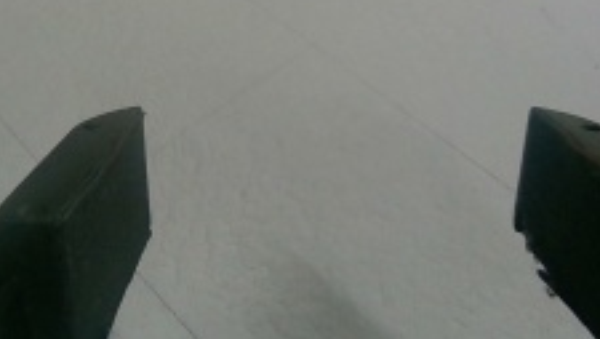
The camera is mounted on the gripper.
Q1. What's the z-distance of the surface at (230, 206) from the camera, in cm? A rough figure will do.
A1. I'd estimate 15 cm.

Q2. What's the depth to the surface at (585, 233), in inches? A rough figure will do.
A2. The surface at (585, 233) sits about 3 in away.

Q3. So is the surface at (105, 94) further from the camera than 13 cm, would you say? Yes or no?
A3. Yes

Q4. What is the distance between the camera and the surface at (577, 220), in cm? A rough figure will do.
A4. The surface at (577, 220) sits about 9 cm away.

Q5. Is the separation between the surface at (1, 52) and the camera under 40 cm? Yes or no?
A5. Yes

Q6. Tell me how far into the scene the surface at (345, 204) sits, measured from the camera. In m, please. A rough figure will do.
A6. Around 0.16 m.

